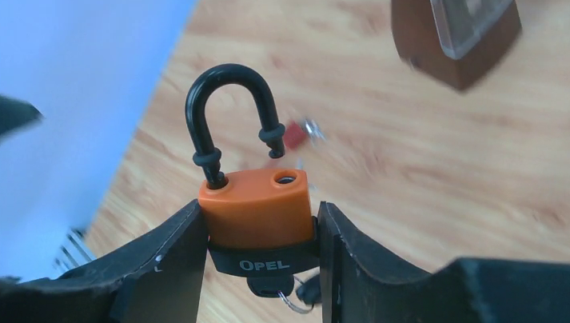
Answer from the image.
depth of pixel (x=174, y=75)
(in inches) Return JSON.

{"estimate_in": 27.5}

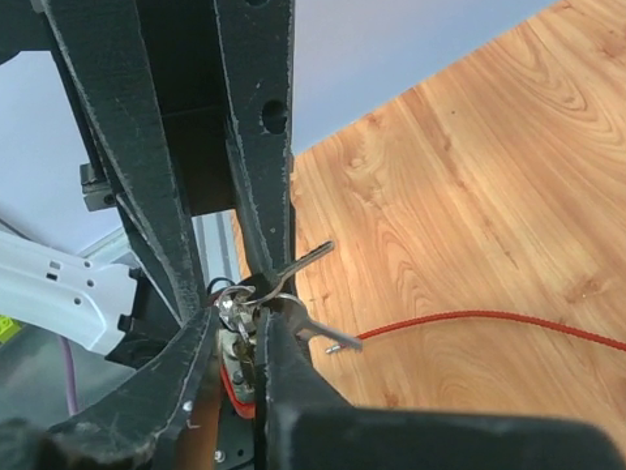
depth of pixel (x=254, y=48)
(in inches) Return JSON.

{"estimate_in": 5.7}

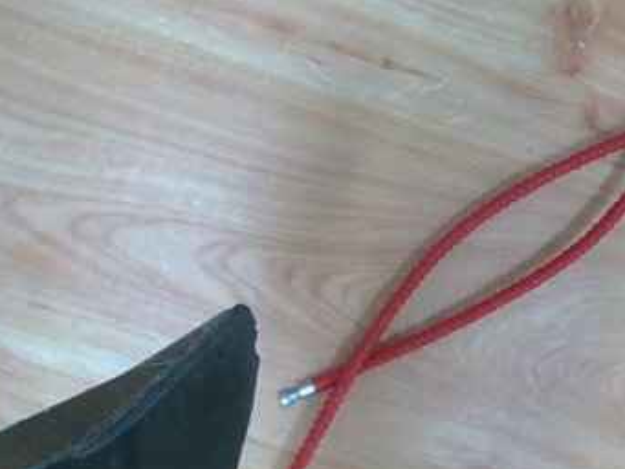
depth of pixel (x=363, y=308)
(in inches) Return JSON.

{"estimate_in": 11.3}

